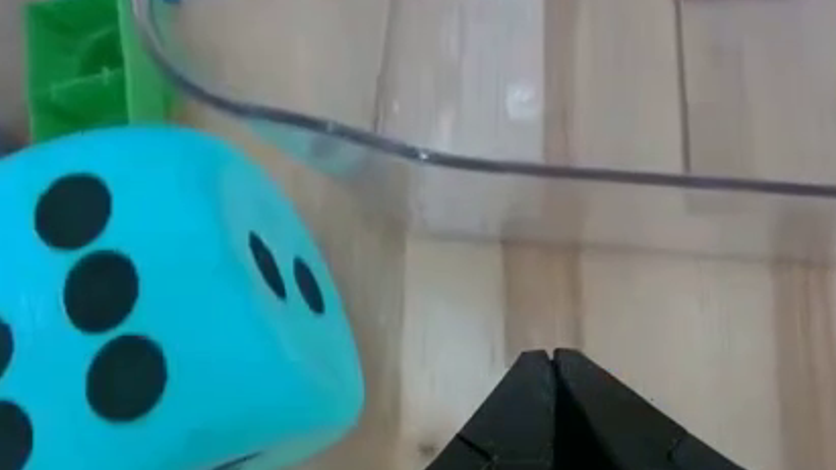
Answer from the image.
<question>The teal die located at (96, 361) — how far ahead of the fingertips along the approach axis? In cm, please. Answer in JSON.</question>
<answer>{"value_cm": 2.0}</answer>
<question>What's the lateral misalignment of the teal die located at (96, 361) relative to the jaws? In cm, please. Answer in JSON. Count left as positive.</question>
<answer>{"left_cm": 9.0}</answer>
